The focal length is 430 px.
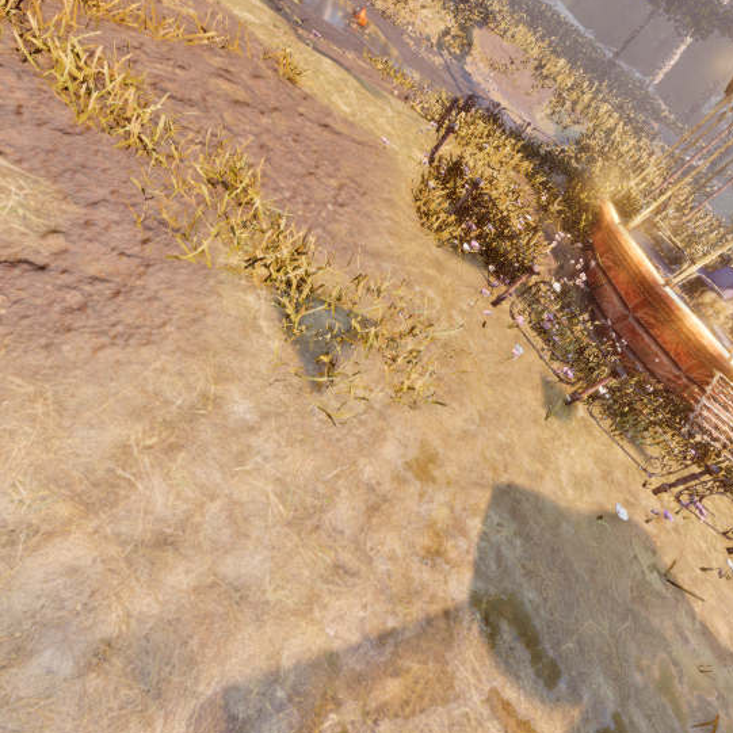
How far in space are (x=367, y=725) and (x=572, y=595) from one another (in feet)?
9.15

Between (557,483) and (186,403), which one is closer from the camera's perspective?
(186,403)

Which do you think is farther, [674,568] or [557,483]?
[674,568]

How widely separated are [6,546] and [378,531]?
8.06ft

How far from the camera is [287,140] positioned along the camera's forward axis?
6567 millimetres

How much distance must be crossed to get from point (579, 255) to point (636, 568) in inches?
334

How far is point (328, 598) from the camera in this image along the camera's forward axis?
3073 mm

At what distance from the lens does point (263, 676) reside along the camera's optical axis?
2648 millimetres

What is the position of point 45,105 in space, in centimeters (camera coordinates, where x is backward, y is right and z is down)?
(-429, -302, -246)

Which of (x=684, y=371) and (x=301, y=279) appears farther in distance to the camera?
(x=684, y=371)

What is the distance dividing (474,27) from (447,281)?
74.2 ft

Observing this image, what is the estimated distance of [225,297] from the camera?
13.7 feet

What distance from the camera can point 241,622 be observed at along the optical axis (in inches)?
107

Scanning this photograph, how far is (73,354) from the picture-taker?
3095mm

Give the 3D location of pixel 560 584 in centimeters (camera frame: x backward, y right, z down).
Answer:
(-449, 208, 234)

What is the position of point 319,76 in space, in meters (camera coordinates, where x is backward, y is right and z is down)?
(-8.67, -0.90, -5.60)

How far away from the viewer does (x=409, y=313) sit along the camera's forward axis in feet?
19.1

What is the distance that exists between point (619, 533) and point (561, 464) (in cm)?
118

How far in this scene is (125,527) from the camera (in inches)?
106

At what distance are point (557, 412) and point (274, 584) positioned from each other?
5.09 m

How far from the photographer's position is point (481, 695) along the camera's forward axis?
3.33m

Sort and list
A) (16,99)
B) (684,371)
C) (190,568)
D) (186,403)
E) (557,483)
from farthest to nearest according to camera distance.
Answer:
(684,371) → (557,483) → (16,99) → (186,403) → (190,568)

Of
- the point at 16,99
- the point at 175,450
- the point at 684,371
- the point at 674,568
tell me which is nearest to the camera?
the point at 175,450
